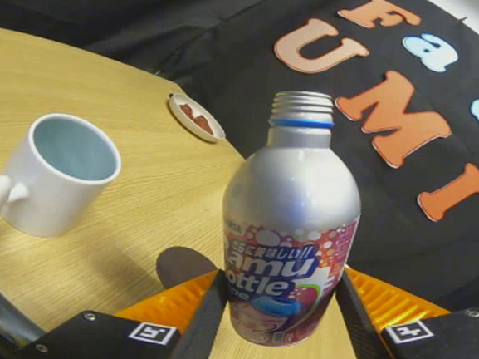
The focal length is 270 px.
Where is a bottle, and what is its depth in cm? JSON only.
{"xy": [290, 218], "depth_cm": 10.4}
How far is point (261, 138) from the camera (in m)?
0.915
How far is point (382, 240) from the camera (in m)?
0.774
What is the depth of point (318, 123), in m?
0.113
